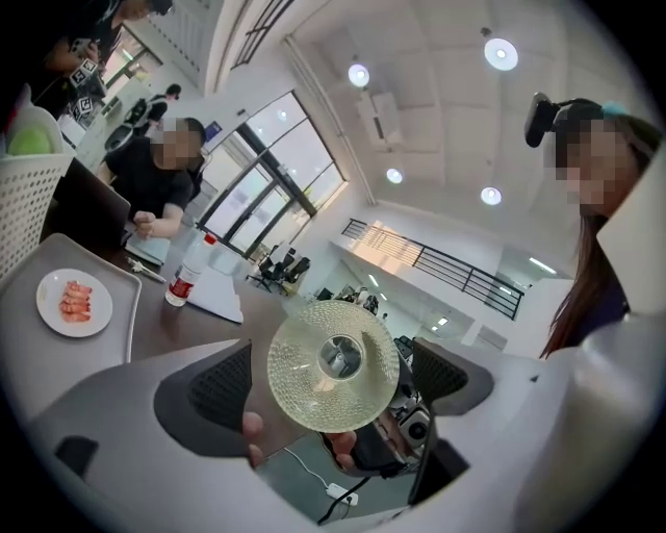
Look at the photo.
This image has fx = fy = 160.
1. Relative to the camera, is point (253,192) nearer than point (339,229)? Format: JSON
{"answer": true}
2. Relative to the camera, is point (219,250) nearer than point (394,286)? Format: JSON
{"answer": true}
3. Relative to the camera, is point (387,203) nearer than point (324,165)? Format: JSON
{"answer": false}
